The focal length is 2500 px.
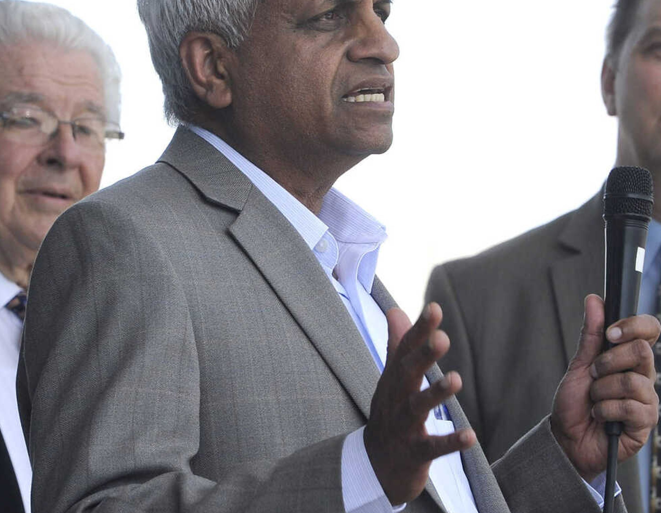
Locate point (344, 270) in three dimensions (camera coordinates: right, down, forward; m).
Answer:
(0.02, 0.02, 3.98)

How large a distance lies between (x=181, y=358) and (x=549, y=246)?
11.6ft

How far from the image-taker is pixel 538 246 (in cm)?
661

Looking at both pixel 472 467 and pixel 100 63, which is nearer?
pixel 472 467

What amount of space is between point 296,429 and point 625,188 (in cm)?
81

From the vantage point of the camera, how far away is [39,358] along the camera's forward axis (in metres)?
3.31

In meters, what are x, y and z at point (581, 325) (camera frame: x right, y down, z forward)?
(0.63, 0.17, 6.29)

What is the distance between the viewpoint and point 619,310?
3.71 metres

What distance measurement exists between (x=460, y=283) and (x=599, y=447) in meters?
2.55

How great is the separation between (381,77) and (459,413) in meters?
0.56

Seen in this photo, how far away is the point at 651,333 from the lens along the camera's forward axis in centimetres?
361

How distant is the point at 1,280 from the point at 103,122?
0.78 meters

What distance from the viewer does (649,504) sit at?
18.9 ft

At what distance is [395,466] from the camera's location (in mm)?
2733

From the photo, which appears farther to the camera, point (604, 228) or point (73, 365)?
point (604, 228)

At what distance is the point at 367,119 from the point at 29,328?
75 centimetres

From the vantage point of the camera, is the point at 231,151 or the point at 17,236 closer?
the point at 231,151

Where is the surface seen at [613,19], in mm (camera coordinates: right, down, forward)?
(784, -657, 6928)

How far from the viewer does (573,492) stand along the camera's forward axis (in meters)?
4.03

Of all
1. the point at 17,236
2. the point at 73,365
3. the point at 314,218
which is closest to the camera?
the point at 73,365

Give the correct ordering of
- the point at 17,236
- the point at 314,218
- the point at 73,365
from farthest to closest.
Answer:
the point at 17,236 → the point at 314,218 → the point at 73,365

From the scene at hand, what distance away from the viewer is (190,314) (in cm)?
326

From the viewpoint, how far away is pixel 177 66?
13.4 ft
